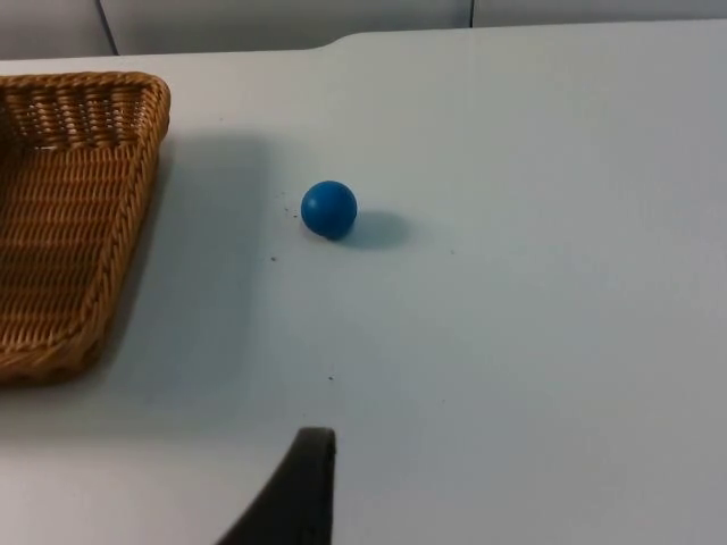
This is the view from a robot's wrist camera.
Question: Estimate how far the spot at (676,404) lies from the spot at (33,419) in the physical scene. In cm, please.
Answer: 39.5

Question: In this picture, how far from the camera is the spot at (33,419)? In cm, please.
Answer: 43.9

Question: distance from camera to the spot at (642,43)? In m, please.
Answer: 0.674

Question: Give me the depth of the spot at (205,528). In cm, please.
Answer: 38.6

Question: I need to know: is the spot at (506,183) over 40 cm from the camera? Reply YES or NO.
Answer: YES

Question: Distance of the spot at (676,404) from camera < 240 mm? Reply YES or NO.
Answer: NO

